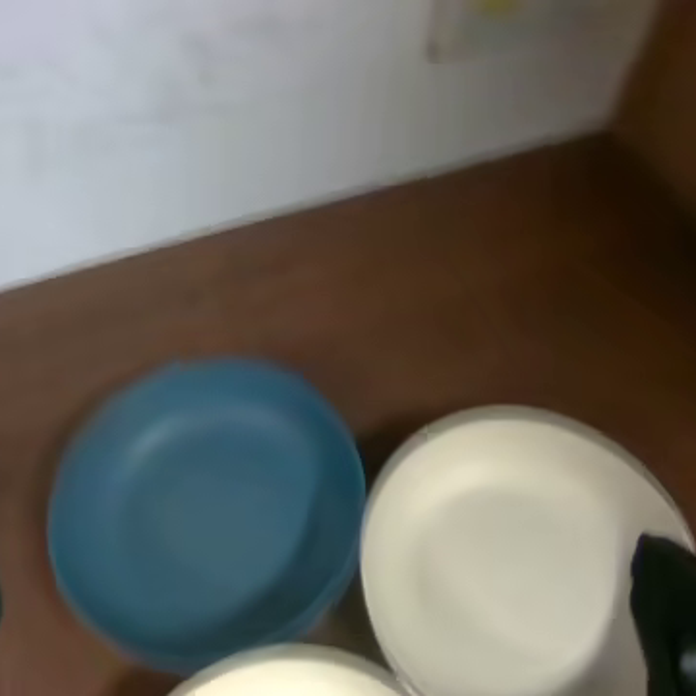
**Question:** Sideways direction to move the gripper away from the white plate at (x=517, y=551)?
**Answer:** left

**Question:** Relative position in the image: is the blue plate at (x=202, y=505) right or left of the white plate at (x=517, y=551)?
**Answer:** left

